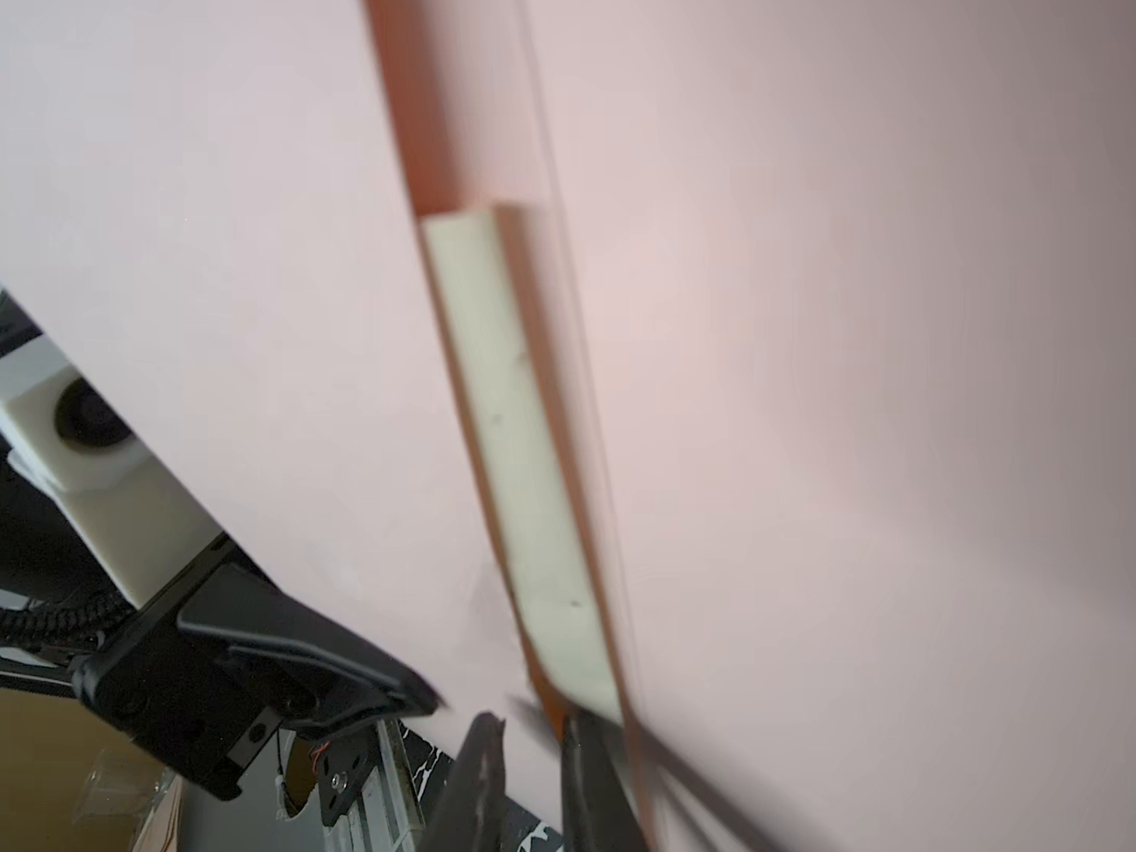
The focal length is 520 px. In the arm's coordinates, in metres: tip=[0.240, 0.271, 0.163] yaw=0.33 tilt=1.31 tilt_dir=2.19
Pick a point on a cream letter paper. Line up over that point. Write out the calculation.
Cream letter paper: at (519, 451)
Spot straight below the gripper: (536, 736)
Error right in the image ≈ 0.041 m, ignoring height (the point only appears left of the landing spot because of the viewpoint)
Error up in the image ≈ 0.015 m
Image right, in the arm's axes = (cos(yaw), sin(yaw)) = (cos(0.33), sin(0.33)) = (0.946, 0.324)
Image up, in the arm's axes = (-sin(yaw), cos(yaw)) = (-0.324, 0.946)
Move = error right × image right + error up × image up = 0.041 × (0.946, 0.324) + 0.015 × (-0.324, 0.946) = (0.034, 0.027) m
Target = tip + move = (0.240, 0.271) + (0.034, 0.027) = (0.274, 0.298) m
Distance to move = √(0.034² + 0.027²) = 0.043 m
Already lined up (within 0.02 m)? 0.043 ≥ 0.02, so no
